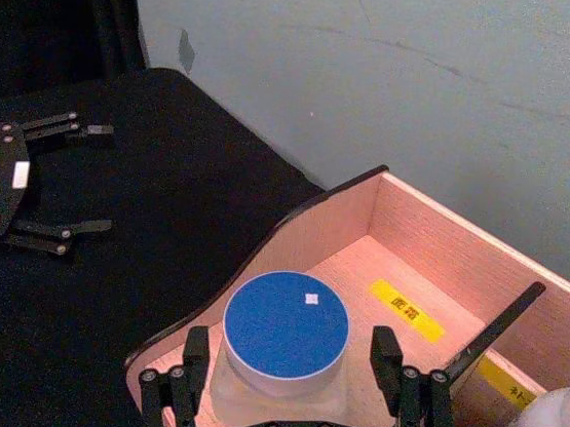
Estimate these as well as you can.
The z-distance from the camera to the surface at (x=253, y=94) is 53.3 cm.
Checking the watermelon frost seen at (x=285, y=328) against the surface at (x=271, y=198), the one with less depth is the watermelon frost seen at (x=285, y=328).
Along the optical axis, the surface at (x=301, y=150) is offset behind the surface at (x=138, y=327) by 16.5 cm.
